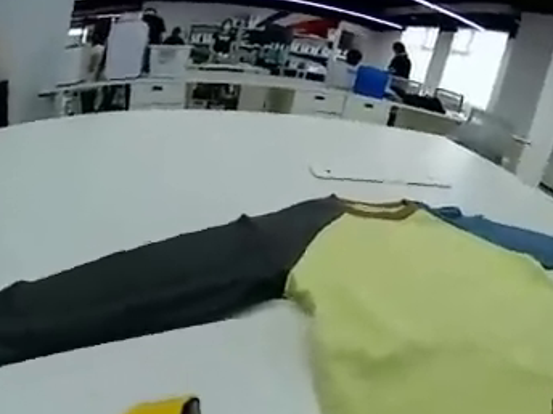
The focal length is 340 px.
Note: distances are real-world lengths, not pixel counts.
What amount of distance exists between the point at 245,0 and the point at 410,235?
6.913 m

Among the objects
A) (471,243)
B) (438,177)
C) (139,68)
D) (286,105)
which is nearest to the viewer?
(471,243)

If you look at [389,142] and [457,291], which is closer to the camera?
[457,291]

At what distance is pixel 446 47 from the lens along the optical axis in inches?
218.42

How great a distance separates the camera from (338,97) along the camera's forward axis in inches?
95.85

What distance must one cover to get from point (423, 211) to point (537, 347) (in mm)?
263

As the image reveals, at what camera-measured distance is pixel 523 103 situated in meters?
3.326

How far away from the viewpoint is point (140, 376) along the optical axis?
198 millimetres

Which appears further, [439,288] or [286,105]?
[286,105]

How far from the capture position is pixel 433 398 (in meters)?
0.182

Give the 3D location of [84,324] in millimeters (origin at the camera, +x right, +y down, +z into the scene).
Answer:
(-153, 78, 218)

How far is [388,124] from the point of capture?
2.725m

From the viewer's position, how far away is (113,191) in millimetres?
458

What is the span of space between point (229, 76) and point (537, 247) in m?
2.656

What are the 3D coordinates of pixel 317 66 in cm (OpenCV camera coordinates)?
(61.9, -264.1, 596.2)

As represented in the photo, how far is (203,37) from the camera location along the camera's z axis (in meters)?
5.929

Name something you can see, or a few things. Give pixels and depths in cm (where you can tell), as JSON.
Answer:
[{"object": "white table", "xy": [36, 190]}, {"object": "thin white strip", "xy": [381, 178], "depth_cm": 59.3}]

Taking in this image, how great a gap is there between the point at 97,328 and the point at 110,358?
26 mm
